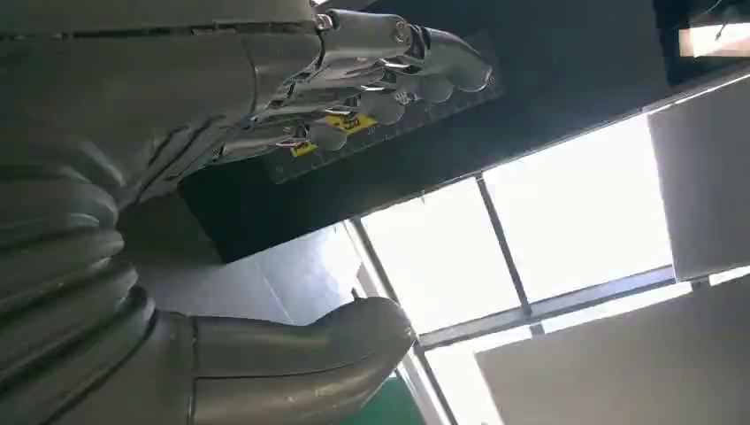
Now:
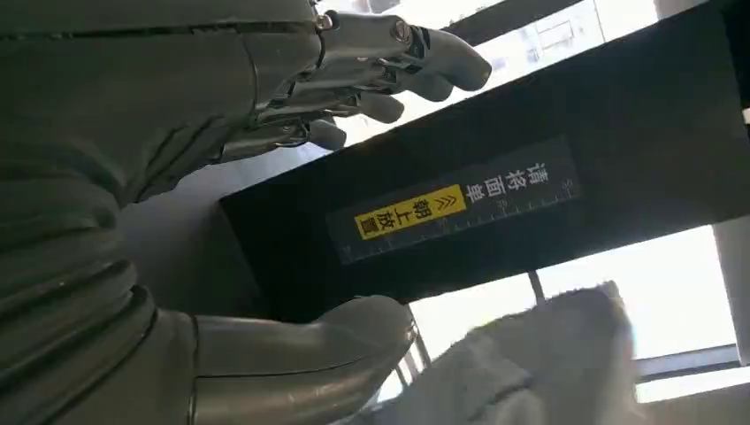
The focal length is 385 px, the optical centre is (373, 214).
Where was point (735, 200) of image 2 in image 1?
[644, 86]
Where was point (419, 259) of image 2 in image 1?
[352, 173]
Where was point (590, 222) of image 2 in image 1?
[513, 120]
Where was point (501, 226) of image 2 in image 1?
[428, 131]
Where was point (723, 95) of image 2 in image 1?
out of view
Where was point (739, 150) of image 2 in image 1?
[647, 34]
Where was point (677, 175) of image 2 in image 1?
[592, 65]
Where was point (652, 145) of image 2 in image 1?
[568, 34]
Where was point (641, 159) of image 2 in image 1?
[558, 50]
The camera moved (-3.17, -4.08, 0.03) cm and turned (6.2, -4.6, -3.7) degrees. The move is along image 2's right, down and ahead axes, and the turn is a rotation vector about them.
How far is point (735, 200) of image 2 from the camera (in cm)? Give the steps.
Match in image 1: (644, 86)
Lens distortion: small
Without the rotation = (644, 86) rotated by (-6.2, 4.6, 3.7) degrees = (691, 143)
Disparity in y = 143 - 200 = -57 px
Pixels from centre = 143 - 214 = -71 px
Depth = (focal length * move down - pixels from centre * move ahead) / disparity = (385 * (-4.08) - (-71) * 0.03) / (-57) = (-1570.8 - (-2.13)) / (-57) = -1568.67 / (-57) = 27.5 cm
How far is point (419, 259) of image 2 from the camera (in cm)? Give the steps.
Match in image 1: (352, 173)
Lens distortion: small
Without the rotation = (352, 173) rotated by (-6.2, 4.6, 3.7) degrees = (384, 215)
Disparity in y = 215 - 259 = -44 px
Pixels from centre = 215 - 214 = 1 px
Depth = (focal length * move down - pixels from centre * move ahead) / disparity = (385 * (-4.08) - 1 * 0.03) / (-44) = (-1570.8 - 0.03) / (-44) = -1570.83 / (-44) = 35.7 cm
